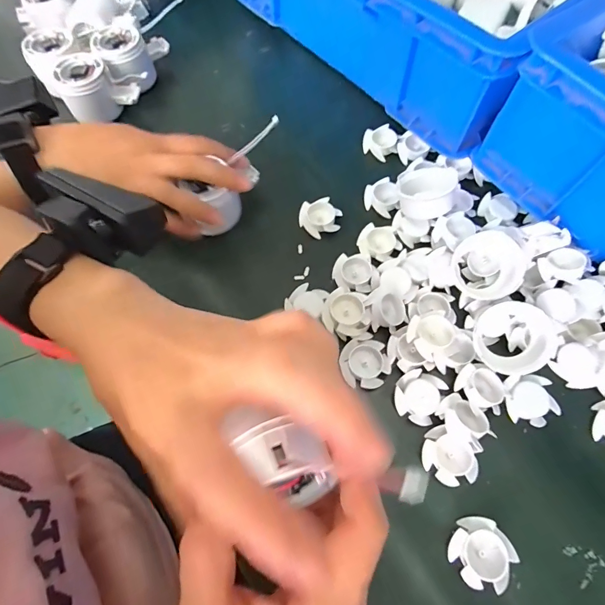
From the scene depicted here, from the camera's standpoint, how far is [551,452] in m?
0.28

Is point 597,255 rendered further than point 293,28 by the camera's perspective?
No

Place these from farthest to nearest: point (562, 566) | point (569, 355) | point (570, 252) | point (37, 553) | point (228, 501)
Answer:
point (570, 252) > point (569, 355) > point (562, 566) > point (37, 553) > point (228, 501)

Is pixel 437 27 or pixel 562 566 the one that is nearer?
pixel 562 566

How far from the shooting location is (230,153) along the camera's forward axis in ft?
1.13

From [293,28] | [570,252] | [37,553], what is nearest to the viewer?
[37,553]

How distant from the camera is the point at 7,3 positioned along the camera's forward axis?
0.54 m

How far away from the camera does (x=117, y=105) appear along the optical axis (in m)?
0.42

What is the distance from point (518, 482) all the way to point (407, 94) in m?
0.38

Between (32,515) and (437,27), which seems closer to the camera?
(32,515)

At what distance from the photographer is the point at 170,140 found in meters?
0.33

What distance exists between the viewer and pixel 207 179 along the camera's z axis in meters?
0.33

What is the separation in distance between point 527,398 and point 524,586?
0.411 feet

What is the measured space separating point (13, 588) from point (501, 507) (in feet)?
0.97

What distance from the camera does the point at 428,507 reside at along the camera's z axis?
271 mm

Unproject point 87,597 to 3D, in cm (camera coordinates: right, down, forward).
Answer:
(-13.5, 18.5, 23.3)

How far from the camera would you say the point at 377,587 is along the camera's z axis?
256mm

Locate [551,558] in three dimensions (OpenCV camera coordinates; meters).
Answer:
(0.171, 0.175, 0.254)

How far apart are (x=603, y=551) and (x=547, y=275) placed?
206 mm

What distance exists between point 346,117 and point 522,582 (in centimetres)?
46.9

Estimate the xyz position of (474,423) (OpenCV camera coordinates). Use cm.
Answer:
(13.1, 9.2, 28.2)

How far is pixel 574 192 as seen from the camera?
0.31 metres

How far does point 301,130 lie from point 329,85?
72 millimetres
